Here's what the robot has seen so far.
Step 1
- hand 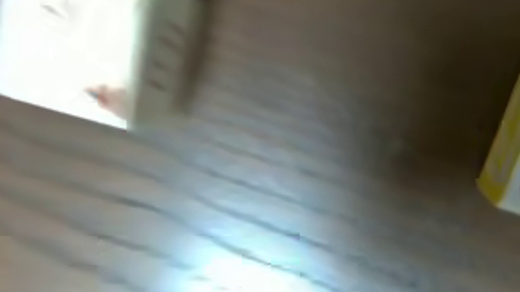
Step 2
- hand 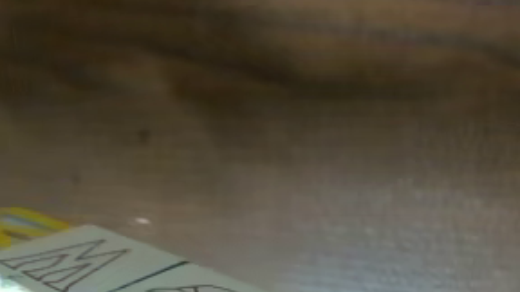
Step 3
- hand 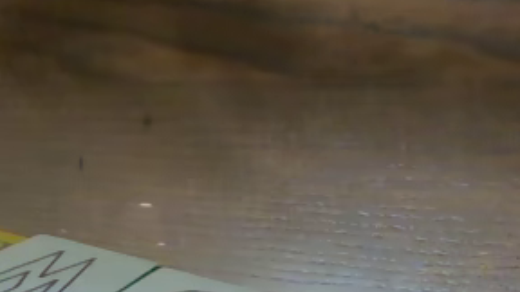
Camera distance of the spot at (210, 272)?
9.2 inches.
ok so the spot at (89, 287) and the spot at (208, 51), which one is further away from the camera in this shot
The spot at (208, 51).
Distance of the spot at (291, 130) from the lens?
8.9 inches.
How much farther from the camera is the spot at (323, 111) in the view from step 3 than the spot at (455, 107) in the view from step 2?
1.1 inches.
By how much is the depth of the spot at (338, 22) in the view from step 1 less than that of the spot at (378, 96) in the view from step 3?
3.1 inches.
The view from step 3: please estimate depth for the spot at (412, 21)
8.3 inches.
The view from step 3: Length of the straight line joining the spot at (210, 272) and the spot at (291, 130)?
2.6 inches.
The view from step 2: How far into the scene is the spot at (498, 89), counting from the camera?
7.4 inches.
